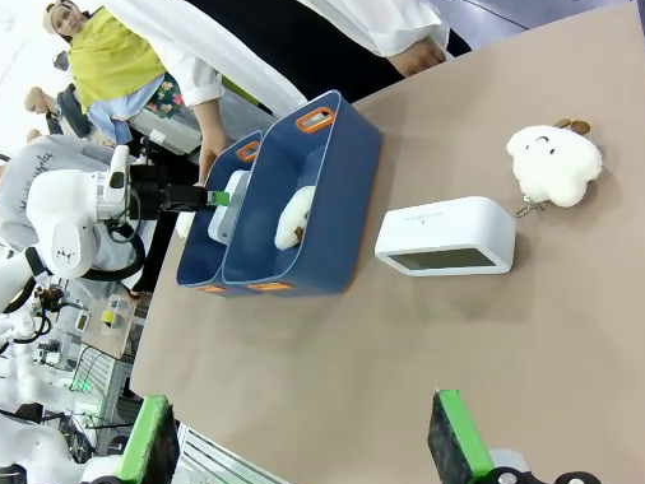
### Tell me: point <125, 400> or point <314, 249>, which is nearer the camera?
point <314, 249>

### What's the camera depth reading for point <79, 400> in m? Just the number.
1.967

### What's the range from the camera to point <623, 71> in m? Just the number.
0.383

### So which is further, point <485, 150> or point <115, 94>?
point <115, 94>

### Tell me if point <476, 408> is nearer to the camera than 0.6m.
yes

